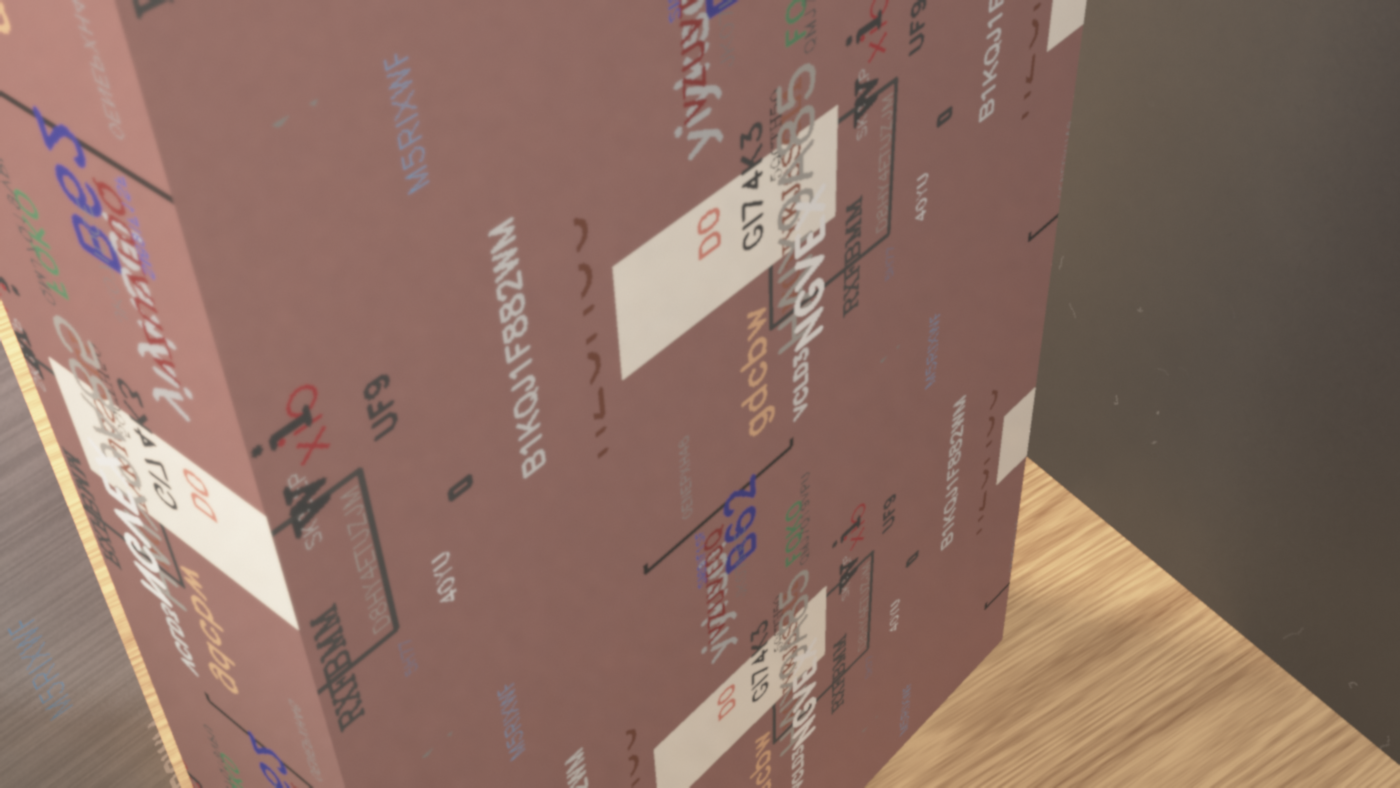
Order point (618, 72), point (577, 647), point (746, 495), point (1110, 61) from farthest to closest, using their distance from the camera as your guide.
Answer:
1. point (1110, 61)
2. point (746, 495)
3. point (577, 647)
4. point (618, 72)

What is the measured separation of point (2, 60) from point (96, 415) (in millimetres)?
60

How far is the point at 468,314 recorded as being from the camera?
0.754 feet

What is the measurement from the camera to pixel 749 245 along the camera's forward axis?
10.86 inches

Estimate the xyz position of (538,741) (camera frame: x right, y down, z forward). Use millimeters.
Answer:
(-27, 57, 294)

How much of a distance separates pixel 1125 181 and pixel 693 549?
0.563 ft

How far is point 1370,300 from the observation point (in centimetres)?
37.1

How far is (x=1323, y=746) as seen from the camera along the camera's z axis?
0.431 metres

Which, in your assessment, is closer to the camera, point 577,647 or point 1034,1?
point 577,647

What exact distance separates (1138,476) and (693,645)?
0.186 m

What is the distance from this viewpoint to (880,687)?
404 millimetres

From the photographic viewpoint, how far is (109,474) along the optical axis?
250 mm

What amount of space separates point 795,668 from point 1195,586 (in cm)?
15.0

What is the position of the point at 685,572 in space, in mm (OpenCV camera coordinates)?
(-3, 31, 307)

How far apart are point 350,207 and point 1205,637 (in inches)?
12.42

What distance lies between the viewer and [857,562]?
0.363m

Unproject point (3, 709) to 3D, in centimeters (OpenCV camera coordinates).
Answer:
(-14.6, 6.6, 37.3)

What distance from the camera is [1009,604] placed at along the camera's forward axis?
0.467m

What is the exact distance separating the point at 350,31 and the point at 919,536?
0.720 ft

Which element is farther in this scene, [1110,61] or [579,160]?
[1110,61]

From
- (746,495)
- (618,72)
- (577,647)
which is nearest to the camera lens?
(618,72)

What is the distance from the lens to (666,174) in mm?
250
